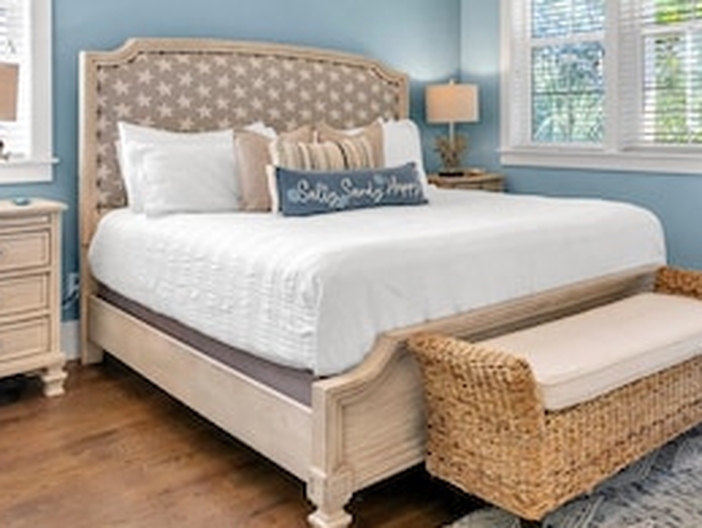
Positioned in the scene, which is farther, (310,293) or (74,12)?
(74,12)

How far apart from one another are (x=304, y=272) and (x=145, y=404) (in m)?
1.44

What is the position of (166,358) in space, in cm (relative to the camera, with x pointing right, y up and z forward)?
(-63, -32, 308)

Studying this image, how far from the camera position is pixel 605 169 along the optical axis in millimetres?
4335

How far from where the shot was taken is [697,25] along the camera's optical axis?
373 centimetres

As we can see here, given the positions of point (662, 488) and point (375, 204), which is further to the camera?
point (375, 204)

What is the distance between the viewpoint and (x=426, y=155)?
5251 millimetres

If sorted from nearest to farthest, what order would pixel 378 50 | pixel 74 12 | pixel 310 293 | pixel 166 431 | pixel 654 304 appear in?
pixel 310 293
pixel 654 304
pixel 166 431
pixel 74 12
pixel 378 50

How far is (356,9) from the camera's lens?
184 inches

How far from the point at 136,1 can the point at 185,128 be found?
26.3 inches

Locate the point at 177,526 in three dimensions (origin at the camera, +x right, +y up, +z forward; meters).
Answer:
(-0.44, -0.69, 2.37)

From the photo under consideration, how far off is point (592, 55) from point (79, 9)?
276 cm

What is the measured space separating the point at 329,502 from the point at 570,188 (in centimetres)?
297

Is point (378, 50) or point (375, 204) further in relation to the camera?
point (378, 50)

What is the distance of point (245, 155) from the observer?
357 cm

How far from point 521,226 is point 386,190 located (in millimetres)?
914

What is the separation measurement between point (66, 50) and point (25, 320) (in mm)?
1280

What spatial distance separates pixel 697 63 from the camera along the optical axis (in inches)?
148

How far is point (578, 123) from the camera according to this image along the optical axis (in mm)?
4523

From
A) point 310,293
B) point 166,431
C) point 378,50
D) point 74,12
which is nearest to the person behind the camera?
point 310,293

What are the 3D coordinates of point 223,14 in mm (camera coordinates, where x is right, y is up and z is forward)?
(-662, 1357, 4218)

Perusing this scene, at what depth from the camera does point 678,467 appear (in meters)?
2.41

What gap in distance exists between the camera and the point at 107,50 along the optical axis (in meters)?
3.93
